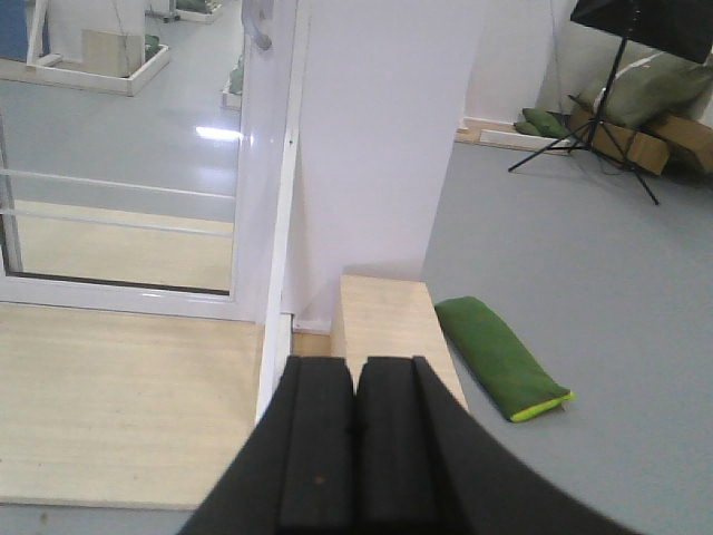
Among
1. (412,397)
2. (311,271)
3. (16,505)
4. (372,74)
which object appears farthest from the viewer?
(311,271)

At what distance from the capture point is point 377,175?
135.9 cm

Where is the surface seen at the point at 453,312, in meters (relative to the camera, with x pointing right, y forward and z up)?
(0.306, 1.695, -0.187)

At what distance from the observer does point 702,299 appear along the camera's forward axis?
2.161m

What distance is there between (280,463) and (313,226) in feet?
4.348

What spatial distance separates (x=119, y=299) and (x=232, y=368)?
14.51 inches

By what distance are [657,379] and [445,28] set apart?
1214mm

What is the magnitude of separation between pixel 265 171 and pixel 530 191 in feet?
6.819

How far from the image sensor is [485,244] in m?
2.331

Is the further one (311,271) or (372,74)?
(311,271)

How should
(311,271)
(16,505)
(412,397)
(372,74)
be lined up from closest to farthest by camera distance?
1. (412,397)
2. (16,505)
3. (372,74)
4. (311,271)

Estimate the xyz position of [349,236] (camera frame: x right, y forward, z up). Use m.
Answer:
(-0.014, 1.426, 0.039)

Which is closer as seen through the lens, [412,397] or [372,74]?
[412,397]

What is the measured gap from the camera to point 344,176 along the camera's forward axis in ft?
4.443

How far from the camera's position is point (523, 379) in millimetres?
1467

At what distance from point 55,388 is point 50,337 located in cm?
19.1

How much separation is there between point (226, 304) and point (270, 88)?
0.592m

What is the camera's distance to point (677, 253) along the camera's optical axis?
99.48 inches

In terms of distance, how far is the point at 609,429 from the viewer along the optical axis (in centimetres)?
144.6

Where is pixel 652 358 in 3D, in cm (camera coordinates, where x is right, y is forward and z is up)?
(94.6, 176.1, -33.7)

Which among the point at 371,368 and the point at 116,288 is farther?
the point at 116,288

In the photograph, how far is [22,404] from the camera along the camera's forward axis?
1.182 meters

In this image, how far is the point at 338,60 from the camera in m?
1.235
